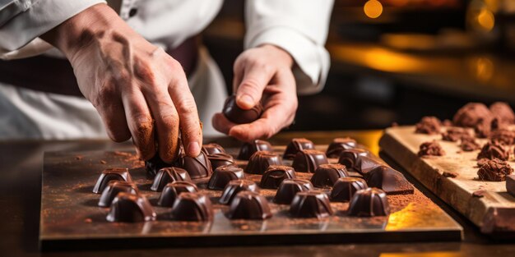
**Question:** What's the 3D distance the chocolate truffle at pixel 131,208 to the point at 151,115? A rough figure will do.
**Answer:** 5 inches

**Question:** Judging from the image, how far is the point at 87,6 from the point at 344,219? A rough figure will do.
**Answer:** 11 inches

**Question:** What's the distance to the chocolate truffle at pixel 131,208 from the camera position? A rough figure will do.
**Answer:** 32 inches

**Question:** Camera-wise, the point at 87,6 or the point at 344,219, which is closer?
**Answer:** the point at 344,219

